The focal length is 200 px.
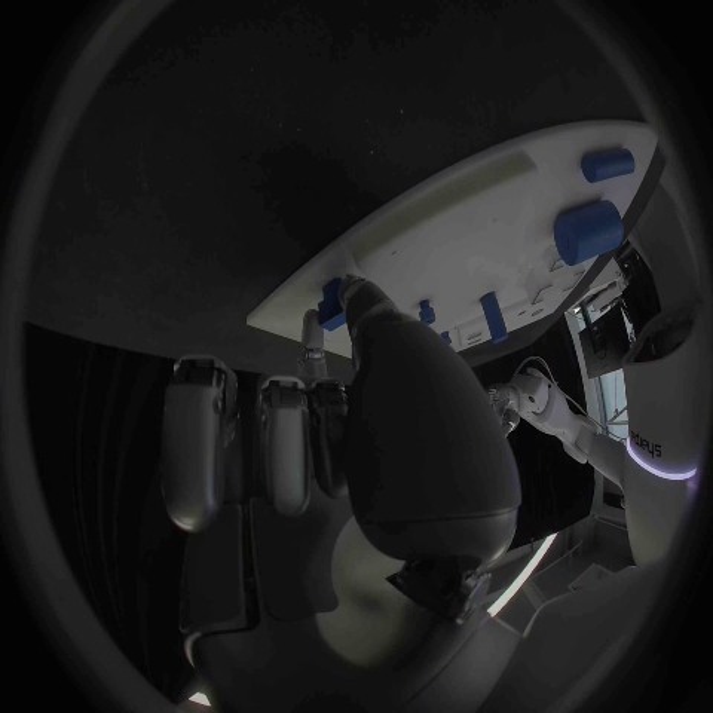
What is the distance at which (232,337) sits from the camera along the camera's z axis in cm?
19.3

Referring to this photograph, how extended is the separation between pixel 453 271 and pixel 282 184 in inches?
4.62

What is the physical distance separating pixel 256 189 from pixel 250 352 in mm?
186

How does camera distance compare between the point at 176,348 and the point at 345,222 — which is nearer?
the point at 345,222

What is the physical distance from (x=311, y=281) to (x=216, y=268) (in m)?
0.07

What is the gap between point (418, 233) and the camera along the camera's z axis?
3.71 inches

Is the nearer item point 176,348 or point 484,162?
point 484,162

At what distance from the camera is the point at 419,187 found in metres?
0.09

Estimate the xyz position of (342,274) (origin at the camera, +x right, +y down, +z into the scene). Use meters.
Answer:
(-0.007, -0.046, 0.136)

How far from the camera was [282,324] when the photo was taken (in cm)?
18.2

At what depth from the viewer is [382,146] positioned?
0.07 metres

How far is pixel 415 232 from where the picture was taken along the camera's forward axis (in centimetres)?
9.3

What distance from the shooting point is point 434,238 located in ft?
0.32

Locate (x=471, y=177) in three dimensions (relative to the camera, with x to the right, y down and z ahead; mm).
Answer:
(61, -73, 75)

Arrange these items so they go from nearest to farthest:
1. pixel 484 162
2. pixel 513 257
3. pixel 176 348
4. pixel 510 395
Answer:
pixel 484 162 → pixel 513 257 → pixel 176 348 → pixel 510 395

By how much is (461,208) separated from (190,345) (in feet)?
0.88

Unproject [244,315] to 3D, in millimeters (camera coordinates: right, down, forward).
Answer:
(-99, -30, 166)

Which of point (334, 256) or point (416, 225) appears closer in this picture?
point (416, 225)

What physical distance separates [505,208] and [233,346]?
26.6cm

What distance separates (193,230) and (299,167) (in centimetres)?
6.8

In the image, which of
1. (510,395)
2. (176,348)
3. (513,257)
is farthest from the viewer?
(510,395)

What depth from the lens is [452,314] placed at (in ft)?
0.63

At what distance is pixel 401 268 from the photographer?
0.12 m
